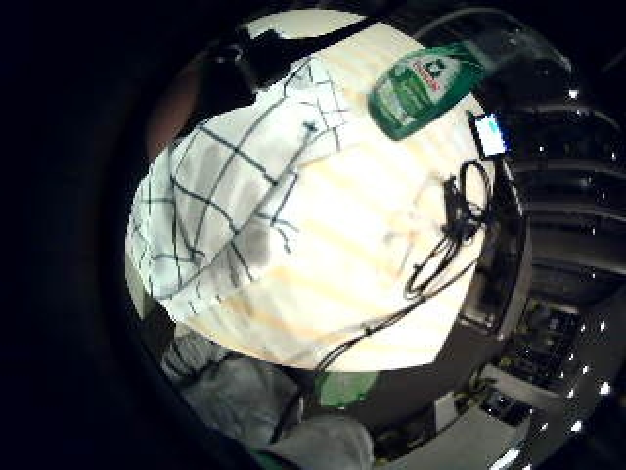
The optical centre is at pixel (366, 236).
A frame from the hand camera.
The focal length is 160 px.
(1) What is the distance between the camera and the surface at (315, 138), in centimeters? No need to be exact. Format: JSON
Solution: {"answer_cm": 16}
(2) Based on this photo, what's the distance between the surface at (315, 243) and the surface at (362, 110), in centimeters? No need to be exact. Format: JSON
Solution: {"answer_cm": 20}
(3) Okay, the surface at (315, 243) versus the surface at (490, 273): which one's closer to the camera? Format: JSON
Solution: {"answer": "surface at (315, 243)"}
(4) Now determine: the surface at (253, 296) or the surface at (362, 110), which is farther from the camera? Format: JSON
Solution: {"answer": "surface at (362, 110)"}
(5) Of the surface at (259, 200) and the surface at (343, 126), which sits deeper in the scene? Format: JSON
Solution: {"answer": "surface at (343, 126)"}
